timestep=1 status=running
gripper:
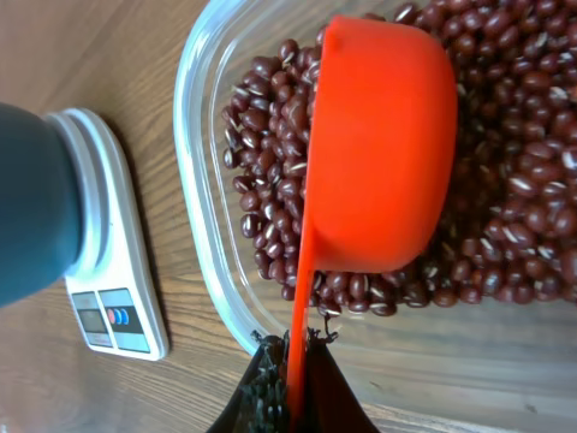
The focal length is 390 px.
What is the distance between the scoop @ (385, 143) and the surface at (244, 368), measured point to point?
0.209 metres

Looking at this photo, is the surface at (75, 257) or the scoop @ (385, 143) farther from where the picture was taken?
The surface at (75, 257)

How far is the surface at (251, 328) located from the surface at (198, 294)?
0.157 metres

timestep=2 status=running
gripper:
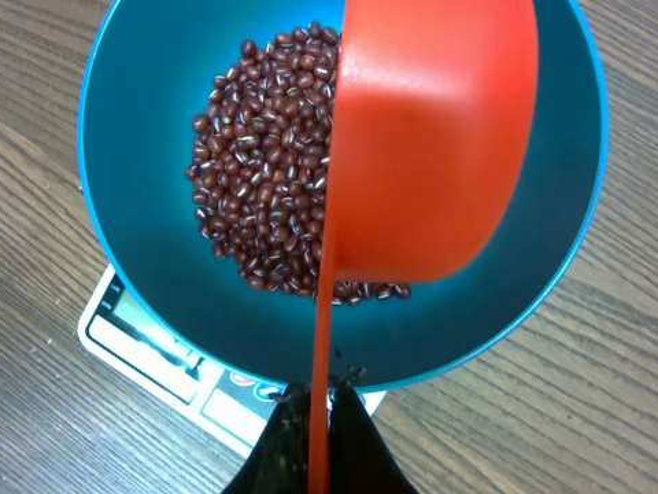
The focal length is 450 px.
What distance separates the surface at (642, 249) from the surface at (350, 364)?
0.179 metres

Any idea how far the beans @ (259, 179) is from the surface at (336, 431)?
0.130 metres

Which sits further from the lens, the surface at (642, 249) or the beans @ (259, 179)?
The surface at (642, 249)

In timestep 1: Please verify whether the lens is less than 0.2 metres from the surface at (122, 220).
No

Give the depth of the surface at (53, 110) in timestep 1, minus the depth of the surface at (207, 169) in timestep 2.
0.243 metres

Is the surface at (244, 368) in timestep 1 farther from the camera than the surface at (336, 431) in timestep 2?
Yes

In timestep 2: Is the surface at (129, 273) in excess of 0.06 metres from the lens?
Yes

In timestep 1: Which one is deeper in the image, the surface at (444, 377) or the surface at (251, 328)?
The surface at (444, 377)

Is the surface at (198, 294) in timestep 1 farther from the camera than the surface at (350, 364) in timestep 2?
Yes

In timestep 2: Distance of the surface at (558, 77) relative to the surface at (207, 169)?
0.135 metres

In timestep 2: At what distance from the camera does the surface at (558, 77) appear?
0.143 metres

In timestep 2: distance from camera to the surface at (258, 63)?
0.195 metres

